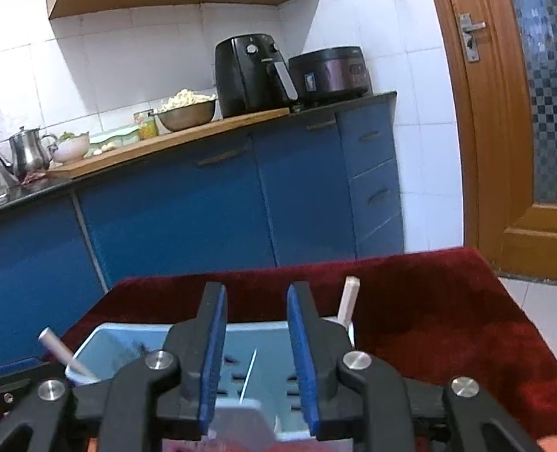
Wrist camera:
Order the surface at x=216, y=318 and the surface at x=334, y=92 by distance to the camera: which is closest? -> The surface at x=216, y=318.
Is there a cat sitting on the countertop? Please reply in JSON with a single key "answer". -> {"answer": "no"}
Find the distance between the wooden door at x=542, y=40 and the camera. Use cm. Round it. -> 87 centimetres.
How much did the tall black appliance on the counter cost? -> Can't tell from the photo
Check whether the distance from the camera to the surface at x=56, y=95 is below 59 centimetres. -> No.
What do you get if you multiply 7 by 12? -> 84
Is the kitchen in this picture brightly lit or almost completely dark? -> Brightly lit
